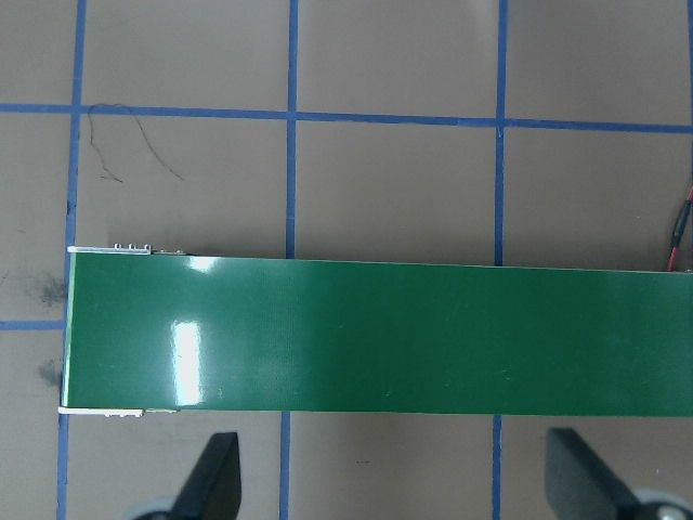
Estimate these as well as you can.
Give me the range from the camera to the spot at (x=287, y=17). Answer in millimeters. Around 581 mm
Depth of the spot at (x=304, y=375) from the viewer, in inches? Around 19.4 in
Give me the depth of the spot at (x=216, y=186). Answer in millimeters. Around 568 mm
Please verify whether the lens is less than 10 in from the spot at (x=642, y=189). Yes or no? No
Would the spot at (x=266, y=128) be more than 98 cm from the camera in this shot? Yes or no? No
